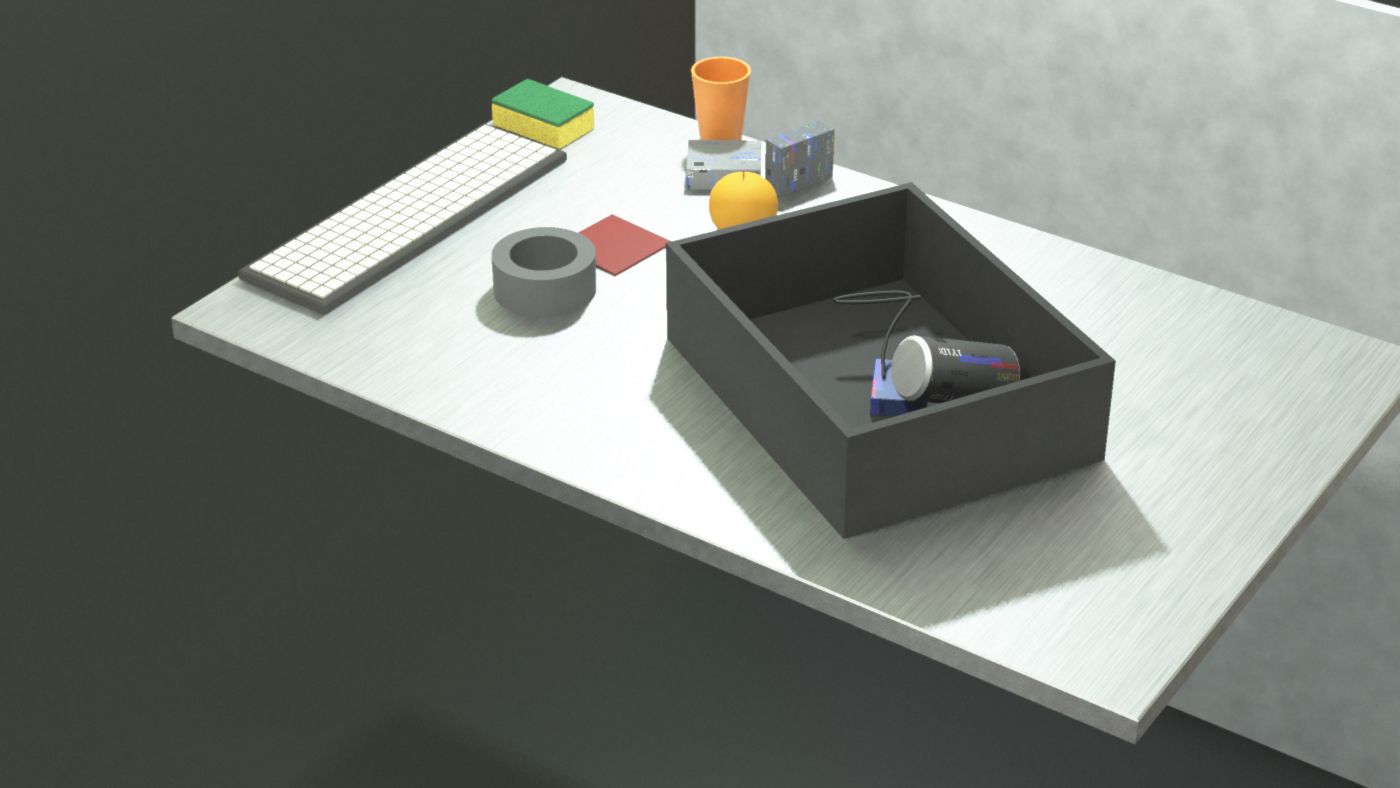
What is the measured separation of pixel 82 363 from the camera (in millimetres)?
4265

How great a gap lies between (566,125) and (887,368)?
2.123 feet

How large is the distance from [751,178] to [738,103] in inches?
7.53

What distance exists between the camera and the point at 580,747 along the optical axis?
3446 millimetres

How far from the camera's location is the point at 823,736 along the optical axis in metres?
3.465

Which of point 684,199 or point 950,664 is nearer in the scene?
point 950,664

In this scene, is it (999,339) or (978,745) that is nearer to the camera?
(999,339)

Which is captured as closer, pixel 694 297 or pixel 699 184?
pixel 694 297

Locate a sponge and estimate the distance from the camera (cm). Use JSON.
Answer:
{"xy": [543, 113], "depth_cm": 301.2}

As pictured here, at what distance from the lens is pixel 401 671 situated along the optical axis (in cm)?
358.2

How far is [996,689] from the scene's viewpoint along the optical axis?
3.548m

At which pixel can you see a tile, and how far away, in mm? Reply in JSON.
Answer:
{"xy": [621, 243], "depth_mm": 2816}

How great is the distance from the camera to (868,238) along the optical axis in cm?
269.7

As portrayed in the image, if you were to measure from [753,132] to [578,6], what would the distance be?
2096 millimetres

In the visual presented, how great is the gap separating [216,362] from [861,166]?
55.62 inches

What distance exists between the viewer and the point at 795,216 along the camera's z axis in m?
2.635

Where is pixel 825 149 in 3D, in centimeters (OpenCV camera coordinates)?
(15.0, -29.2, 292.3)

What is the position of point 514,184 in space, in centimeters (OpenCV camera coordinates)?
(-22.1, -25.0, 291.3)

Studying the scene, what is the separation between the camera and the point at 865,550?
7.686 ft
